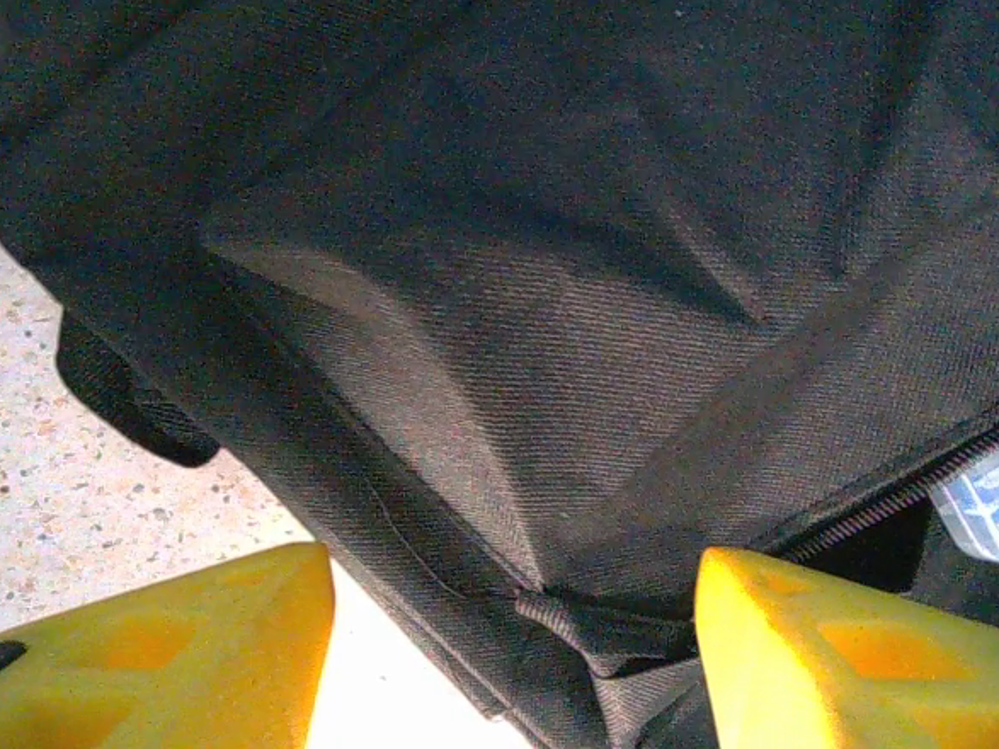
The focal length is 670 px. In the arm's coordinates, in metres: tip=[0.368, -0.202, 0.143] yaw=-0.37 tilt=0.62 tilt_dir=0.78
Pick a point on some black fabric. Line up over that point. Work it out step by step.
Black fabric: pixel (576, 259)
Spot straight below the gripper: (431, 500)
Gap right in the image: about 0.020 m
Gap up in the image: about 0.053 m
Image right, in the arm's axes = (cos(yaw), sin(yaw)) = (cos(-0.37), sin(-0.37)) = (0.932, -0.362)
Image up, in the arm's axes = (-sin(yaw), cos(yaw)) = (0.362, 0.932)
Move = gap right * image right + gap up * image up = 0.020 * (0.932, -0.362) + 0.053 * (0.362, 0.932) = (0.038, 0.042) m
New position = tip + move = (0.368, -0.202) + (0.038, 0.042) = (0.406, -0.160) m
Length of the move = sqrt(0.038^2 + 0.042^2) = 0.057 m
Lined up before moving (within 0.02 m)? 0.057 >= 0.02, so no
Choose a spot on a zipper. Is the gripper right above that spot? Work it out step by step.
Zipper: pixel (907, 492)
Spot straight below the gripper: (431, 500)
Gap right in the image: about 0.106 m
Gap up in the image: about 0.004 m
Image right, in the arm's axes = (cos(yaw), sin(yaw)) = (cos(-0.37), sin(-0.37)) = (0.932, -0.362)
Image up, in the arm's axes = (-sin(yaw), cos(yaw)) = (0.362, 0.932)
Move = gap right * image right + gap up * image up = 0.106 * (0.932, -0.362) + 0.004 * (0.362, 0.932) = (0.100, -0.035) m
New position = tip + move = (0.368, -0.202) + (0.100, -0.035) = (0.468, -0.237) m
Length of the move = sqrt(0.100^2 + (-0.035)^2) = 0.106 m
Lined up (within 0.02 m)? 0.106 >= 0.02, so no
